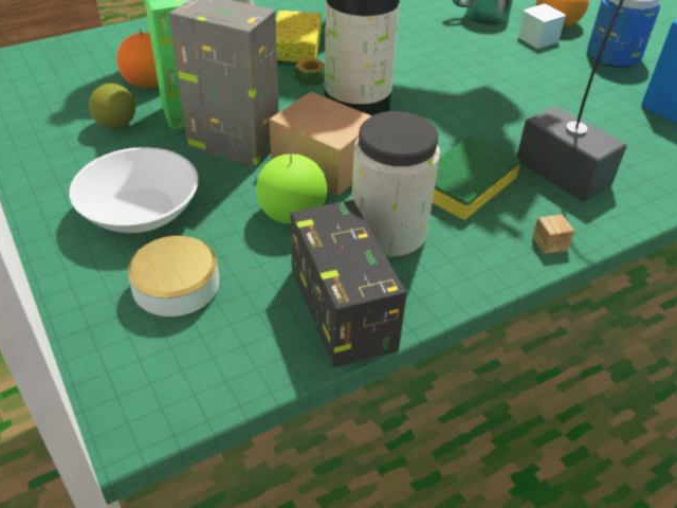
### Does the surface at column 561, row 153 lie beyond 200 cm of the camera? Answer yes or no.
no

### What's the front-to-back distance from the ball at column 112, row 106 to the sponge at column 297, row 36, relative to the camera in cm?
16.0 cm

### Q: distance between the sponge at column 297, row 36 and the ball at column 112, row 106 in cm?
30.3 cm

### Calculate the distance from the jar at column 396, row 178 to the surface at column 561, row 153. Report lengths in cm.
25.4 cm

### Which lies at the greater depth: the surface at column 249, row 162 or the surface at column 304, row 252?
the surface at column 249, row 162

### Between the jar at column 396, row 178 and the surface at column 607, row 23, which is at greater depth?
the surface at column 607, row 23

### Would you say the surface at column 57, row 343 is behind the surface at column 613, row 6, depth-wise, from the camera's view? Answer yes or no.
no

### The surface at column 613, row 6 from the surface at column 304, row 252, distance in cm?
65.3 cm

